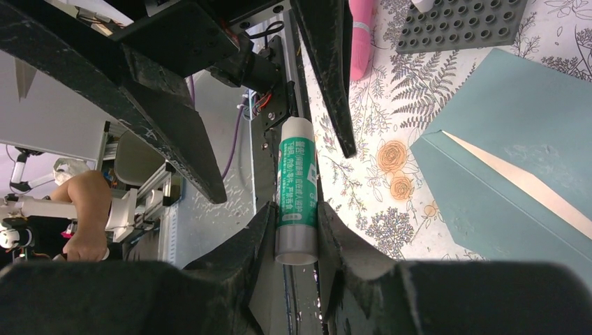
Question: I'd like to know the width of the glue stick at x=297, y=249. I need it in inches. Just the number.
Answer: 0.7

